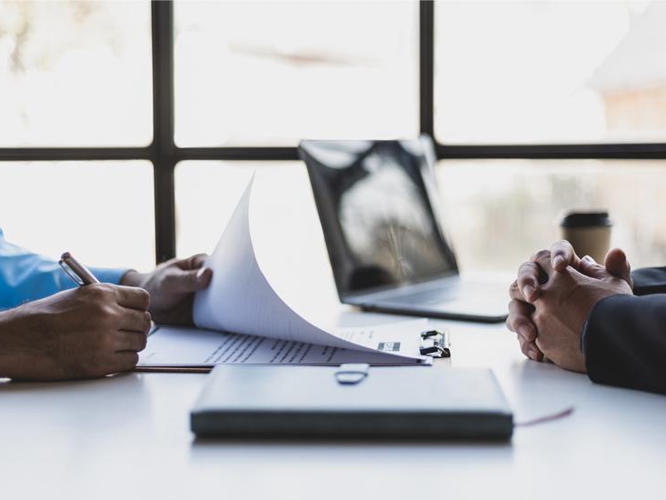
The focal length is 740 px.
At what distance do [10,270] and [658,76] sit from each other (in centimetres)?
153

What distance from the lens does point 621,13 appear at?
70.8 inches

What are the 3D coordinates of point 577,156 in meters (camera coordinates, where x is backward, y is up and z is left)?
(-1.81, 0.23, -0.60)

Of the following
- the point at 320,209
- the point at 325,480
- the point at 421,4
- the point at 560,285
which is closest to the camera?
the point at 325,480

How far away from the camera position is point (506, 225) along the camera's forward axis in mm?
1881

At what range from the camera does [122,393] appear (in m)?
0.82

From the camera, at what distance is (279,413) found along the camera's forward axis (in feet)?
2.11

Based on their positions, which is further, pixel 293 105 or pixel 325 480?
pixel 293 105

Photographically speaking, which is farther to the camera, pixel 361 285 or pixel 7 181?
pixel 7 181

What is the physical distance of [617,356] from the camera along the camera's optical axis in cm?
82

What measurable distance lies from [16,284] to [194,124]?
729 millimetres

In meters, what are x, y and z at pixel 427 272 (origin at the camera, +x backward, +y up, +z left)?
(-1.57, -0.05, -0.20)

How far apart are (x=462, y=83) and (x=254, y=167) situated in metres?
0.56

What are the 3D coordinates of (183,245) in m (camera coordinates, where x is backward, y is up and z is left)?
(-1.89, 0.01, 0.38)

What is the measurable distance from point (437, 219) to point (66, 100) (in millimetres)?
986

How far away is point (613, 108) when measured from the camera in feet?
5.94

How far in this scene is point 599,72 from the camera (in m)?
1.81

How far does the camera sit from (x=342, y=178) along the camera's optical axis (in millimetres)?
1460

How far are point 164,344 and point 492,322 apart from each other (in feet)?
1.75

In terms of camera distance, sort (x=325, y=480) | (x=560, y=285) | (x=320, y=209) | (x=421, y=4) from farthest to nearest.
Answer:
(x=421, y=4) → (x=320, y=209) → (x=560, y=285) → (x=325, y=480)

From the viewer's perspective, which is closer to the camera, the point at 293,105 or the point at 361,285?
the point at 361,285

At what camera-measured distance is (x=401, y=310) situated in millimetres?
1302

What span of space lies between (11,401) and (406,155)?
108 cm
